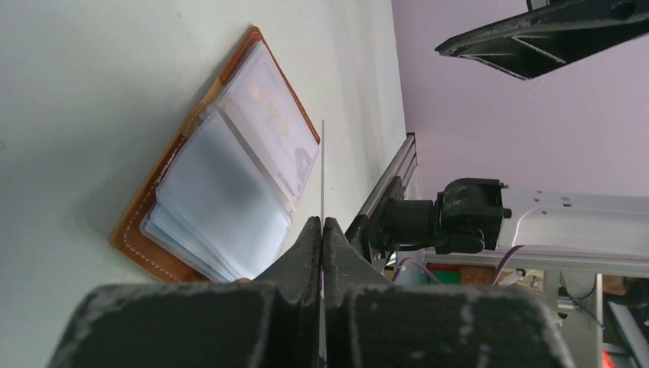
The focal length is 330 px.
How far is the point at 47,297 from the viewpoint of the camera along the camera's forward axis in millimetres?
105

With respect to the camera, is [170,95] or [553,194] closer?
[170,95]

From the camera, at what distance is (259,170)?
195 mm

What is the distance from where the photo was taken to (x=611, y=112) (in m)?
0.572

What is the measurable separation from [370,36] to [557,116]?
0.410 meters

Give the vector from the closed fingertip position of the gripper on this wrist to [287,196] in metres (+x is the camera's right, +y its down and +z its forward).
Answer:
(-0.025, -0.010, 0.073)

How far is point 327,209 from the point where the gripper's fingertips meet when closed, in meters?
0.157

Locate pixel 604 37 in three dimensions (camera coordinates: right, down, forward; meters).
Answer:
(0.153, -0.081, 0.179)

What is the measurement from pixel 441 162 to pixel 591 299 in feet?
1.655

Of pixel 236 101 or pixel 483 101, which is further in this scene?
pixel 483 101

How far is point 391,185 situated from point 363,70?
176 millimetres

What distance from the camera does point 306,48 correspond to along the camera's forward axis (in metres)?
0.276

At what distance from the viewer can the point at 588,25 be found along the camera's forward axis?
0.167m

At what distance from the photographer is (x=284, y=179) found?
0.218 meters

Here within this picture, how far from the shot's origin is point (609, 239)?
0.352 meters

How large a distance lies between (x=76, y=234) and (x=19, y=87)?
50 mm

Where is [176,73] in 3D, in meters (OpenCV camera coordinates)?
(-0.071, -0.053, 0.154)

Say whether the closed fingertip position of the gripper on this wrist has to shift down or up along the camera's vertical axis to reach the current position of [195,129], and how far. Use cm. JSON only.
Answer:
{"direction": "up", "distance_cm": 4.4}

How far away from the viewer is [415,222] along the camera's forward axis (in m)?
0.429

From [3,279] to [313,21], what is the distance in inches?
10.76

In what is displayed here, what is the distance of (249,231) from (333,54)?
0.720ft

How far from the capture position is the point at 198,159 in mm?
151

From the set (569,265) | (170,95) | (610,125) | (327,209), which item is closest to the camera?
(170,95)

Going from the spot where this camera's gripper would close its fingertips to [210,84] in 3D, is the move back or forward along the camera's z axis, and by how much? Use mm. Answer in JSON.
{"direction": "forward", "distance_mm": 24}

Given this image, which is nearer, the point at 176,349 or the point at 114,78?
the point at 176,349

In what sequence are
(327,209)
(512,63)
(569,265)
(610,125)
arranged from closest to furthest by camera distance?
1. (512,63)
2. (327,209)
3. (610,125)
4. (569,265)

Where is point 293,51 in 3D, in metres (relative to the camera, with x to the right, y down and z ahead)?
(-0.026, -0.104, 0.256)
